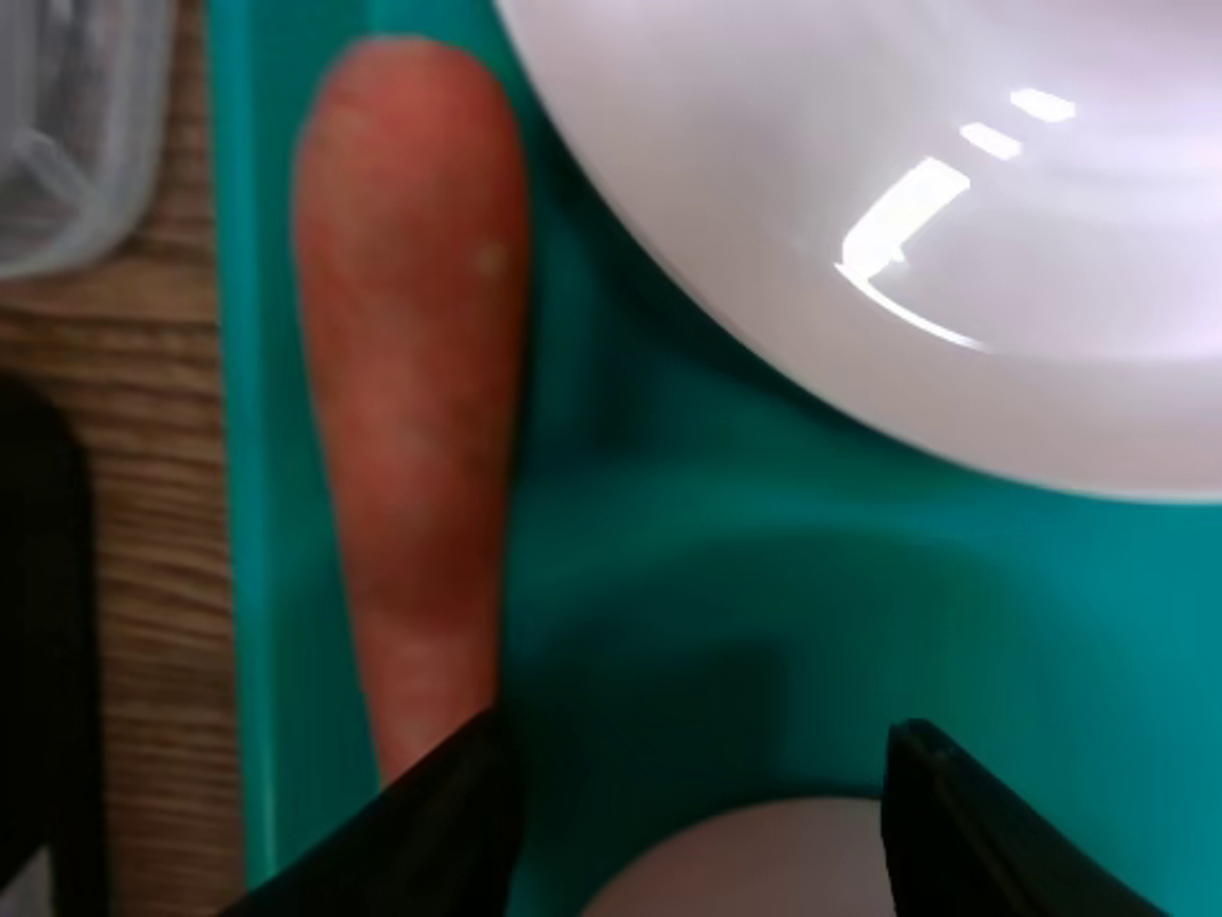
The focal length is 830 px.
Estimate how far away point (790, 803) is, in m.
0.137
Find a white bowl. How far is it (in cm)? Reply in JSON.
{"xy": [1108, 233], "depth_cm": 11.8}
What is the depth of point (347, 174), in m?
0.099
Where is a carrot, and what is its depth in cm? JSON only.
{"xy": [408, 199], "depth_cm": 10.0}
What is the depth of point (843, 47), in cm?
11.4
